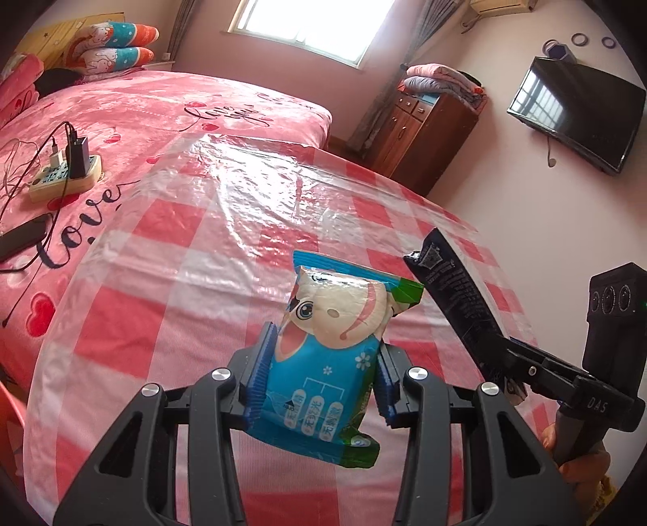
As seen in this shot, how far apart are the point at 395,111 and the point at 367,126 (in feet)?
1.44

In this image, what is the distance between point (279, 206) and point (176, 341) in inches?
7.00

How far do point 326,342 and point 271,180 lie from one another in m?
0.25

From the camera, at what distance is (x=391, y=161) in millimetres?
1569

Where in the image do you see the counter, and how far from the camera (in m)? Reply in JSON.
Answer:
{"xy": [194, 259], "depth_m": 0.175}

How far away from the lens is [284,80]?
1.94 m

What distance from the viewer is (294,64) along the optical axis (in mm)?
1825

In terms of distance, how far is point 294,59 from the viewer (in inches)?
70.36

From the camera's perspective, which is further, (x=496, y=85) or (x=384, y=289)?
(x=496, y=85)

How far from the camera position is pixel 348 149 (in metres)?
2.35

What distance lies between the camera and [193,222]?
19.9 centimetres

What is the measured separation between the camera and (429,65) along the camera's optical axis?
109.5 cm

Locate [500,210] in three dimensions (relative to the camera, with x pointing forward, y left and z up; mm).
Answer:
(906, -832, 249)

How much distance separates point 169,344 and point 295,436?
0.316ft

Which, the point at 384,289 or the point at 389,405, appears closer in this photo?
the point at 389,405

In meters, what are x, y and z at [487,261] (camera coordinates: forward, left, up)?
(0.403, -0.325, 0.006)

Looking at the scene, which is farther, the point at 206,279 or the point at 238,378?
the point at 206,279

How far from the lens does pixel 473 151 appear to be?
3.799 feet
